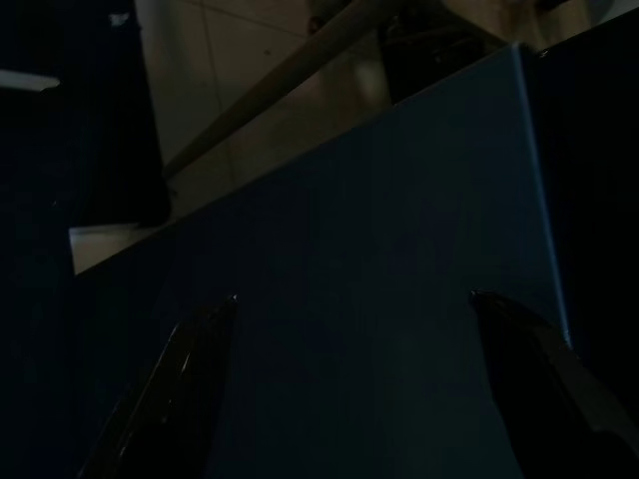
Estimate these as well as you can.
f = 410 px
Can you tell how far the surface at 61,242 is from the camera?
Answer:
Maybe 78 cm.
I need to know if the surface at 382,124 is closer than 9 cm to the camera. (yes/no)
Answer:
no
What's the z-distance of the surface at 160,421 from the camera?
Answer:
Roughly 6 cm from the viewpoint.
Camera distance of the surface at 75,262?
Answer:
Roughly 80 cm.
Can you estimate how far the surface at 178,186 is from the surface at 382,124?
Answer:
Estimated: 93 cm.
Estimate how far the surface at 61,242 lies from the surface at 566,371 in the physical scene.
Answer:
I'd say 90 cm.
Which one is more in the foreground, the surface at 178,186 or the surface at 379,15?
Answer:
It looks like the surface at 379,15 is nearer.
What's the z-distance of the surface at 566,371 from the camera?
Answer:
7 cm or so.
